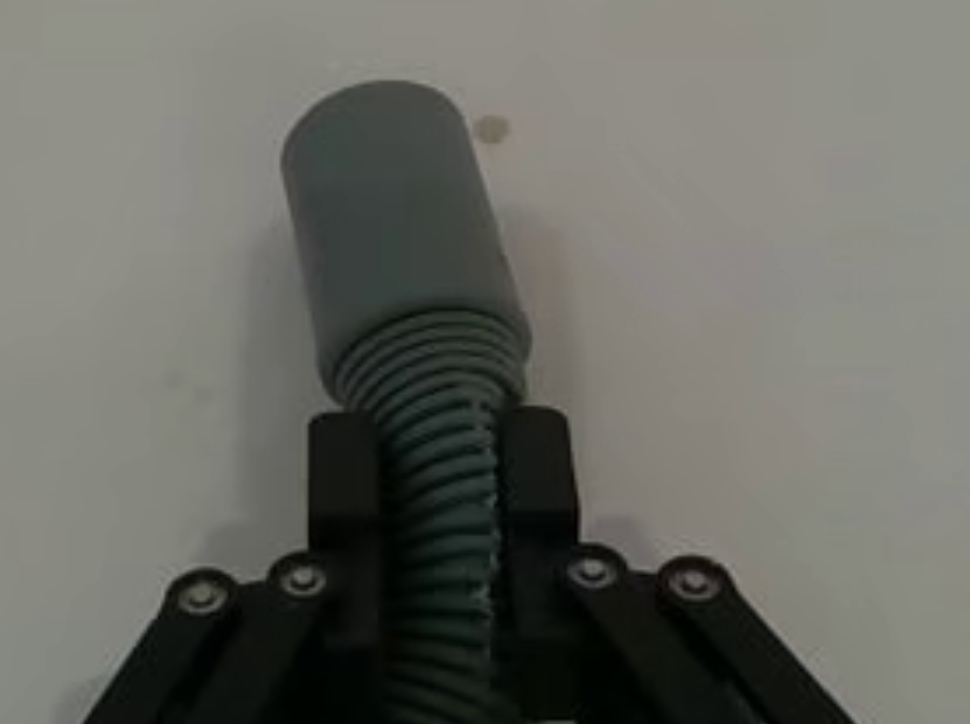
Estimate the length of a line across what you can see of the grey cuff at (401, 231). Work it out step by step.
Actual size ≈ 2.6 cm
Opposite edges: (298, 258), (492, 208)
Apparent size = sqrt((492 - 298)^2 + (258 - 208)^2) = 200 px
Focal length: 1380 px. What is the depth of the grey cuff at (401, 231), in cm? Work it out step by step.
Distance = focal length * actual size / apparent size = 1380 * 2.6 / 200 = 17.9 cm
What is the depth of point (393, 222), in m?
0.18
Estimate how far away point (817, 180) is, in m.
0.19
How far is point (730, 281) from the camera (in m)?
0.19
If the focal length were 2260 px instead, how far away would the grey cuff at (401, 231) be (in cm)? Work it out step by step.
Distance = focal length * actual size / apparent size = 2260 * 2.6 / 200 = 29.4 cm
